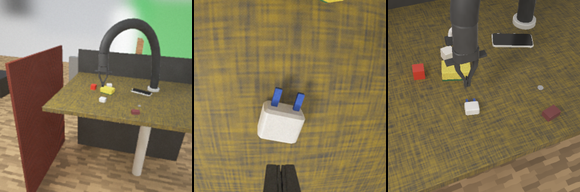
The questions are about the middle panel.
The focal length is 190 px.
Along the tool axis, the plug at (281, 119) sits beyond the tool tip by 3 inches.
